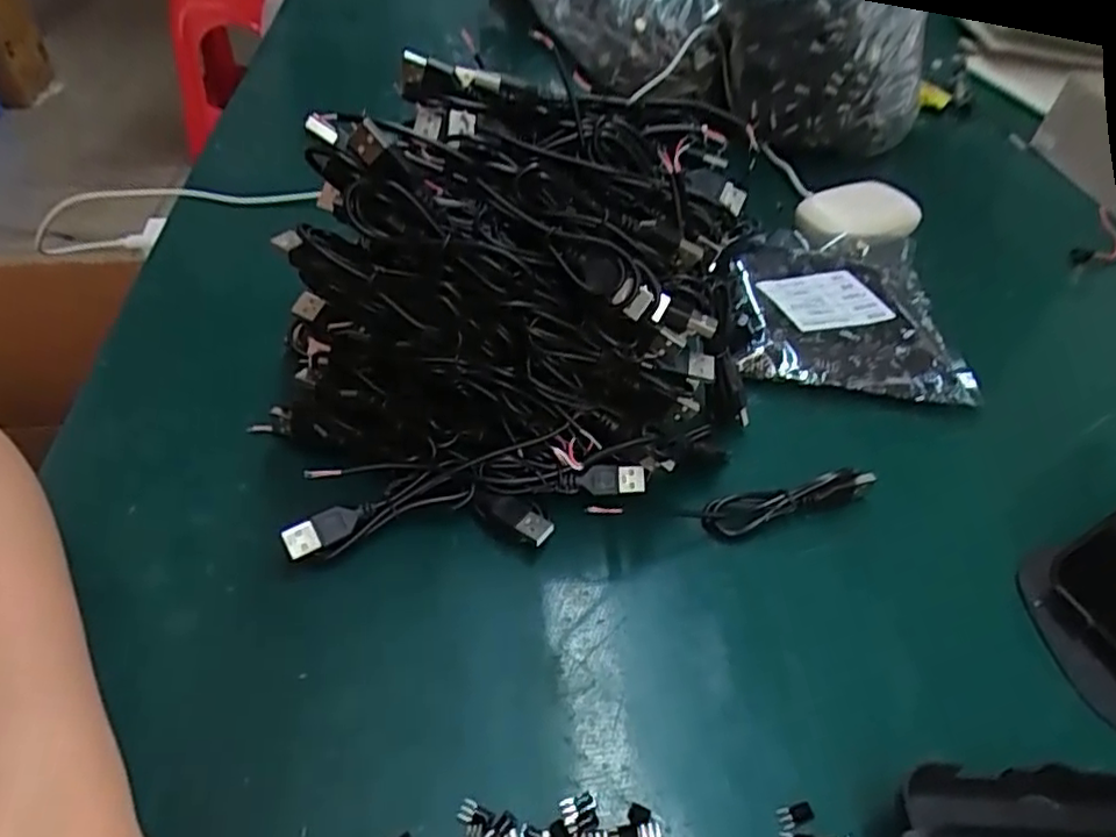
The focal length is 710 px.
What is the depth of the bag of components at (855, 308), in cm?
44.9
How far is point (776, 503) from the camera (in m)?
0.32
